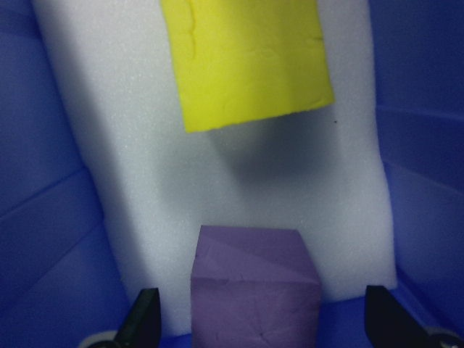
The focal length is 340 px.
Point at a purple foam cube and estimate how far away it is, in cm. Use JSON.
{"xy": [255, 286], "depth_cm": 15.2}
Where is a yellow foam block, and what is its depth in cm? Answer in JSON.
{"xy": [249, 61], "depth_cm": 12.2}
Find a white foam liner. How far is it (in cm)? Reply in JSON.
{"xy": [122, 145], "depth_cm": 19.1}
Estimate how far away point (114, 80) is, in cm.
18.3
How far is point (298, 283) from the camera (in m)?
0.151
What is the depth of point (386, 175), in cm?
19.5
